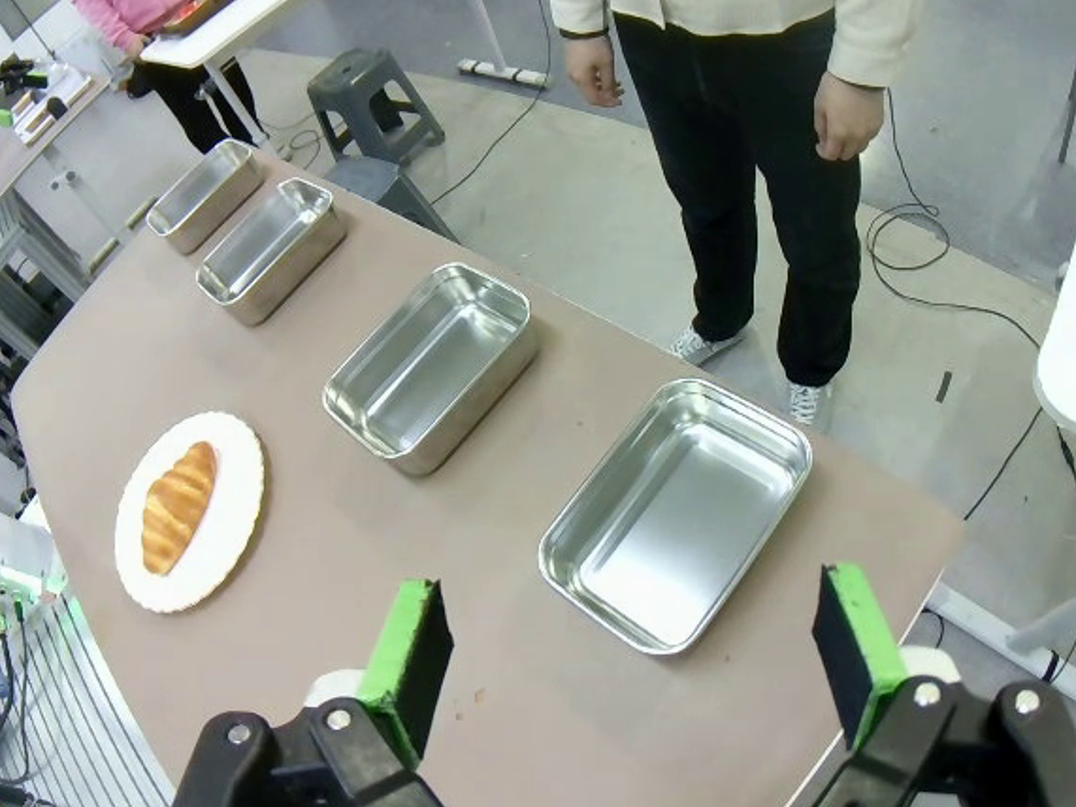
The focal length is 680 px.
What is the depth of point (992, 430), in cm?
137.5
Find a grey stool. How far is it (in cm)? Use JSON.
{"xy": [351, 87], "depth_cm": 193.3}
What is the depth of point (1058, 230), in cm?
159.9
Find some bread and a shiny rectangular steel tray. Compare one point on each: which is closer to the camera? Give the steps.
Bread: at (178, 496), depth ~ 58.5 cm
Shiny rectangular steel tray: at (664, 528), depth ~ 50.5 cm
Compare the depths: 50.5 < 58.5
Closer: shiny rectangular steel tray
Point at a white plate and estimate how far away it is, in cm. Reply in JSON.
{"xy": [228, 521], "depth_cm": 58.3}
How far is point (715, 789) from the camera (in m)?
0.40
